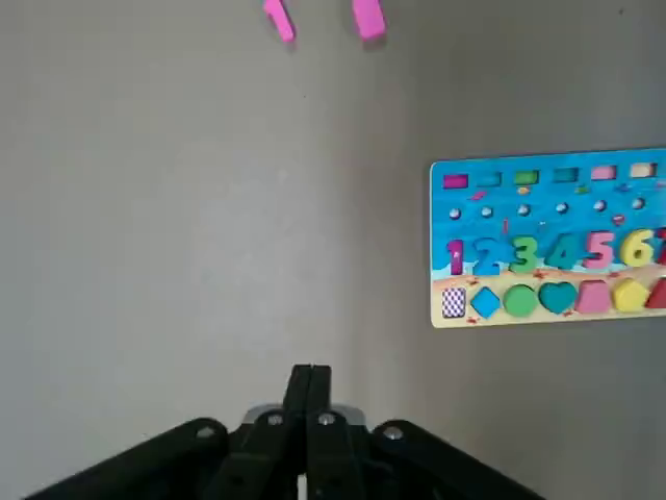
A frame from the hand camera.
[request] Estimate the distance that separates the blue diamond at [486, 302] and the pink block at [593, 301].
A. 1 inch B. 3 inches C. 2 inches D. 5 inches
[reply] D
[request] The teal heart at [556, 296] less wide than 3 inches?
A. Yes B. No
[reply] A
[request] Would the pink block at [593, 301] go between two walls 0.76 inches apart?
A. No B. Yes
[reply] A
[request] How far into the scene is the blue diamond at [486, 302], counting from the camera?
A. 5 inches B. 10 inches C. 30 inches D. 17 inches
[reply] D
